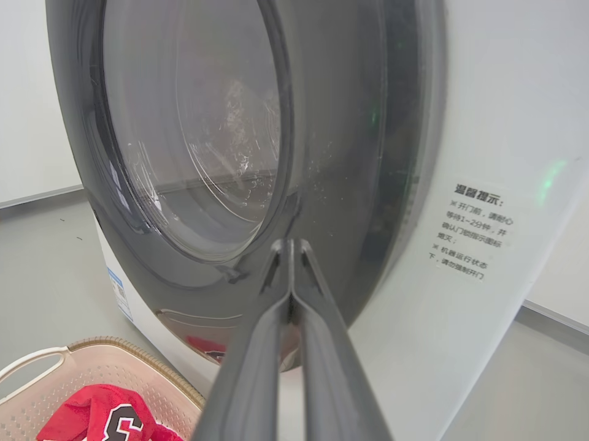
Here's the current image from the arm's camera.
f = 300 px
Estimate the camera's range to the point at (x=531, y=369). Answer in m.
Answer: Estimated at 0.61m.
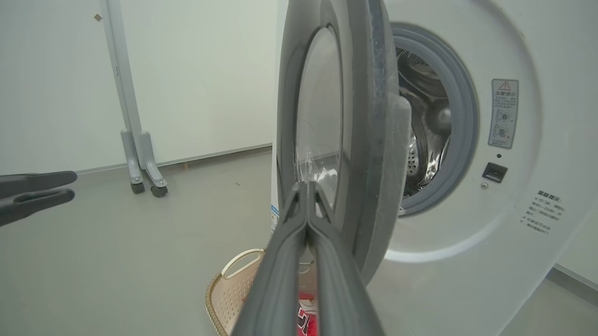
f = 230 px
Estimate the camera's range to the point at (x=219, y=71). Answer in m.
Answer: Estimated at 1.10m.
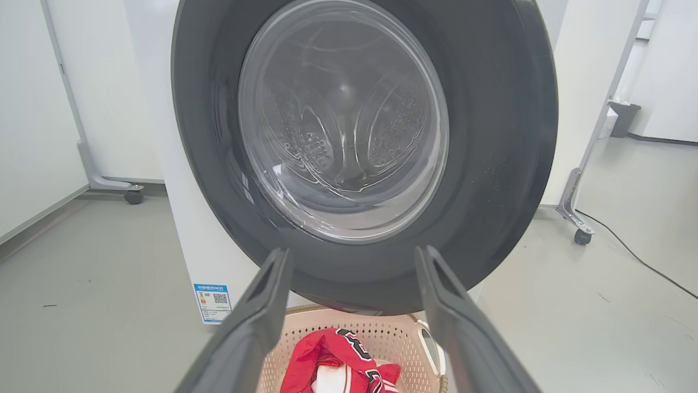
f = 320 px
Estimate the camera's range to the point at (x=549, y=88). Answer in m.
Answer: Estimated at 0.27m.
